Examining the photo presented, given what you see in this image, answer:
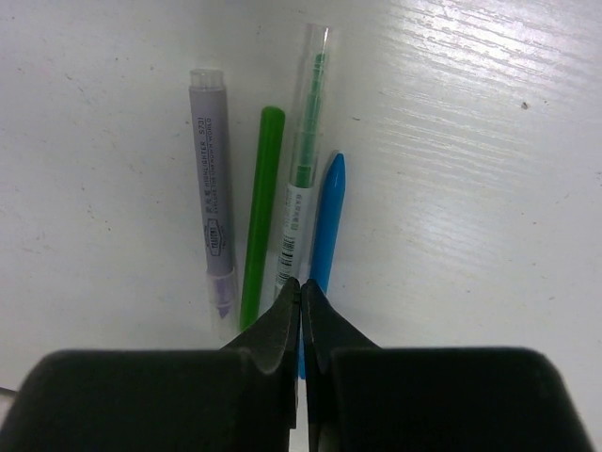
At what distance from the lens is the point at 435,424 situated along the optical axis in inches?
1.16

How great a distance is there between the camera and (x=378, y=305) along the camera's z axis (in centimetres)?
16.7

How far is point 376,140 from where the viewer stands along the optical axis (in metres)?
0.131

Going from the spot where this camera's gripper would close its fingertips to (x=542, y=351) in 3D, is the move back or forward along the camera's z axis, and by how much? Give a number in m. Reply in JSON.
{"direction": "forward", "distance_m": 0.021}

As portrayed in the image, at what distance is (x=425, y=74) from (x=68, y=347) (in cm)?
22.2

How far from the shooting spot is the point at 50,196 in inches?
6.16

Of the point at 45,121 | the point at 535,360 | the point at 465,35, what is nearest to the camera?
the point at 535,360

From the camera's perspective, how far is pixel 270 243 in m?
0.155

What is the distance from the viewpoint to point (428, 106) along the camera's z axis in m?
0.124

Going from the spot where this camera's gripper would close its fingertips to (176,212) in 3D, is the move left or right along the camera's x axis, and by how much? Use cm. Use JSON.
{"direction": "left", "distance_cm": 5.2}

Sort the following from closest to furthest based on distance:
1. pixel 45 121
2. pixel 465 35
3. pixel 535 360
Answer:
pixel 535 360
pixel 465 35
pixel 45 121

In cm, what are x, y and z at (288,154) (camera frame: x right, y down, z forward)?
(-0.6, -2.7, 13.7)

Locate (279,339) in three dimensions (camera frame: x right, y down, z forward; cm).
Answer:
(-0.6, 2.5, 8.5)

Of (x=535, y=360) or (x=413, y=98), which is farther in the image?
(x=413, y=98)

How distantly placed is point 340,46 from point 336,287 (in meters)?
0.096

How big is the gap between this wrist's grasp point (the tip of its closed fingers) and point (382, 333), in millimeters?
53

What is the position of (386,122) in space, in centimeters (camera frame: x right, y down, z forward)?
(2.8, -3.7, 12.8)

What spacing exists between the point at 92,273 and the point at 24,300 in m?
0.048

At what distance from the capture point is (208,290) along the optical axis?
0.172m

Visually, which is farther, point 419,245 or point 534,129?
point 419,245

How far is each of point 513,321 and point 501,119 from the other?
0.301 ft

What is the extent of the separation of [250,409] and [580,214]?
0.148 meters

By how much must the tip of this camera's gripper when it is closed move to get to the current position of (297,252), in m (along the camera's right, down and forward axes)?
(-0.001, -0.013, 0.002)

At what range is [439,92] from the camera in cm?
12.2

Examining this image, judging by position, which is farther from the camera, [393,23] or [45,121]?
[45,121]

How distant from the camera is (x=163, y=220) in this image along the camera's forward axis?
6.18 inches

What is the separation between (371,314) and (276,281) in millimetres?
47
